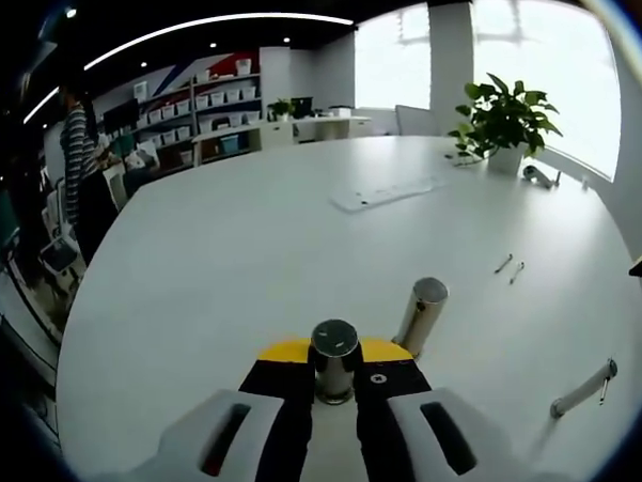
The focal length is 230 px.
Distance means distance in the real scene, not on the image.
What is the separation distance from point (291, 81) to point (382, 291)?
5.66m

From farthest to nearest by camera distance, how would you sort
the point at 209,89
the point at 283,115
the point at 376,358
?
1. the point at 209,89
2. the point at 283,115
3. the point at 376,358

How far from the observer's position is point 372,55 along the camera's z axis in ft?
9.36

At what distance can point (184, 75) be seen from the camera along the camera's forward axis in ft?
10.74

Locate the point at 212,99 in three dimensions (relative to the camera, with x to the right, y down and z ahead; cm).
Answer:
(-230.4, -291.8, 364.3)

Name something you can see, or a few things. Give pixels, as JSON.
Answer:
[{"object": "potted green plant", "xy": [507, 111]}]

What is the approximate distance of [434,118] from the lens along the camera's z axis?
1.42 metres

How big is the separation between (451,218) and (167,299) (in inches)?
15.23

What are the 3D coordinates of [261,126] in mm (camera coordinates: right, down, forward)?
(-716, -1343, 2363)

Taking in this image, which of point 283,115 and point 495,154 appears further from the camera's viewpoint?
point 283,115

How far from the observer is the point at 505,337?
0.13 m

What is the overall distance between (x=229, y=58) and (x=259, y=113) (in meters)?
1.63

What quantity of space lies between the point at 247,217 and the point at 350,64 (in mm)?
4613

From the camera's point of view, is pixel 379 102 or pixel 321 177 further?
pixel 379 102

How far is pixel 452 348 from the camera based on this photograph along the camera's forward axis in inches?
5.36

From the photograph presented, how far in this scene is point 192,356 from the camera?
0.459 ft

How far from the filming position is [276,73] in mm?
4073

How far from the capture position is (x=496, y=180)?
0.49 meters
